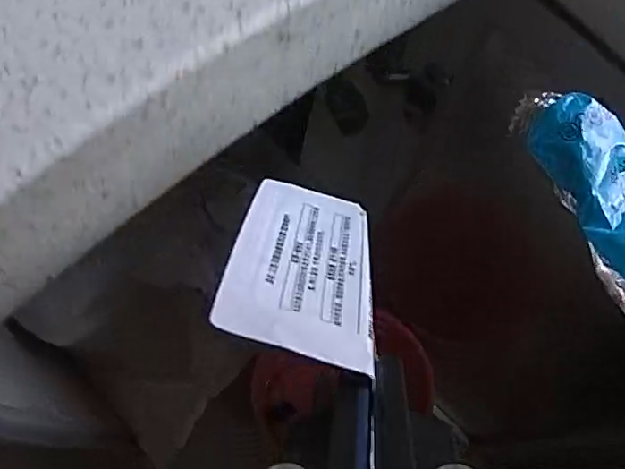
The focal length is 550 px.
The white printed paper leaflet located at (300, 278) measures 3.2 centimeters across.
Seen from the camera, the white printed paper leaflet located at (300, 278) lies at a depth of 11.7 centimeters.
